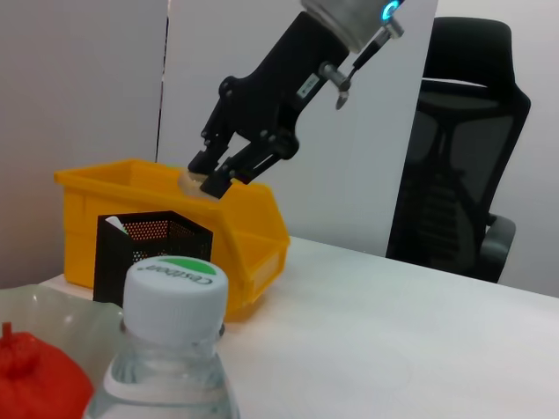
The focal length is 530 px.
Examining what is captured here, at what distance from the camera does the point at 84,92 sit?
26.27 inches

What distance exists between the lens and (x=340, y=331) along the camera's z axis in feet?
1.793

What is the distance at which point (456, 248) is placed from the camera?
1.691 metres

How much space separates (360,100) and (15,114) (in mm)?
473

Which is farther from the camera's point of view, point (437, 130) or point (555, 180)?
point (555, 180)

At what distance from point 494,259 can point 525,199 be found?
1086 millimetres

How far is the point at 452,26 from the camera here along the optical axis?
160.6 centimetres

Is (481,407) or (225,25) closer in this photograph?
(481,407)

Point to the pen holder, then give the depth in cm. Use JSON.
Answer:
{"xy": [148, 249], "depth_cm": 40.5}

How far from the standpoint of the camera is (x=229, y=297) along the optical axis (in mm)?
506

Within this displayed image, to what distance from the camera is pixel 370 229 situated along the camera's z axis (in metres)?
0.855

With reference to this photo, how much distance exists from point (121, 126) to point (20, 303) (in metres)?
0.403

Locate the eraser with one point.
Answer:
(192, 180)

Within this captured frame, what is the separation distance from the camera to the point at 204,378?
0.165 m

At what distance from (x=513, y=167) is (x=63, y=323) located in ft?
6.893

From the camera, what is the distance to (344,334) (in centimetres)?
54.1

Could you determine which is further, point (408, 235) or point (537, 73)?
point (537, 73)

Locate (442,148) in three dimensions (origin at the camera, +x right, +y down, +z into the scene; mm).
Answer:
(512, -193, 1703)

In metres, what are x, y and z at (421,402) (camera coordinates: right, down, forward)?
(0.116, 0.158, 0.443)
